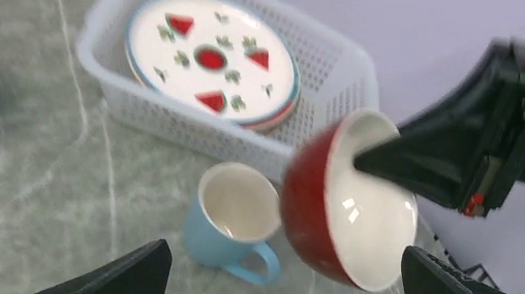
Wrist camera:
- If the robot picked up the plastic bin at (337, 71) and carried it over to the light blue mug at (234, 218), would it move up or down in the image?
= down
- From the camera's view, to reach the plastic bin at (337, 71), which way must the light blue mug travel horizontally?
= right
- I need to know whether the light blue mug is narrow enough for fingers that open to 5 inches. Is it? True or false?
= true
